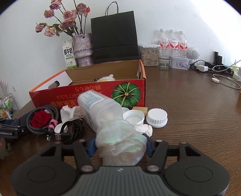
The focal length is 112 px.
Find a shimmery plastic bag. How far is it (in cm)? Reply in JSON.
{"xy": [120, 135], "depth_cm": 10.9}
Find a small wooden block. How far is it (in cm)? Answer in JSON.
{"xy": [139, 109], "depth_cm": 22.3}
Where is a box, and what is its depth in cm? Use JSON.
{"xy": [73, 93], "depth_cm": 23.0}
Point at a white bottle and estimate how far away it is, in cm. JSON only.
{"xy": [98, 105], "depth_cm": 14.1}
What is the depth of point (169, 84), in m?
0.347
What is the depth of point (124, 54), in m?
0.556
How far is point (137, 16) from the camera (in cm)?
49.8
